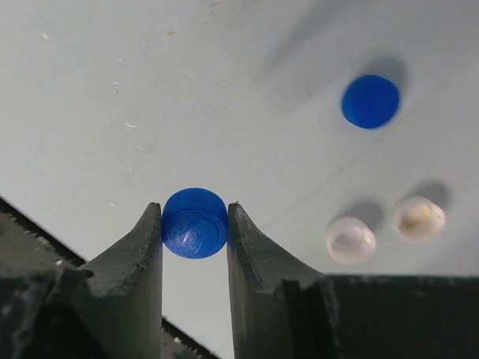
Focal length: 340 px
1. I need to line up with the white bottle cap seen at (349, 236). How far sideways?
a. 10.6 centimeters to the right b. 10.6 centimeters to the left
a
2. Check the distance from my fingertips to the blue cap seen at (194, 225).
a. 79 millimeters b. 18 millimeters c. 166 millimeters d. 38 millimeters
b
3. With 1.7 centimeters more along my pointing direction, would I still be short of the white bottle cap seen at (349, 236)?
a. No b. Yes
b
